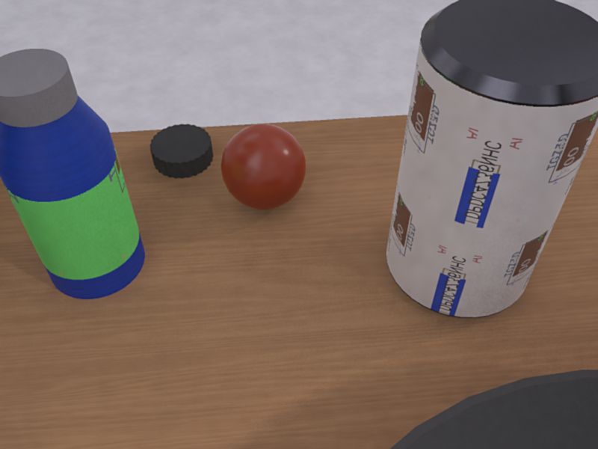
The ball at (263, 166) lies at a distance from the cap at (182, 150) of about 7 cm.
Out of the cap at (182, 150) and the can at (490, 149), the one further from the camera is the cap.
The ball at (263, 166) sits 29 cm from the camera.
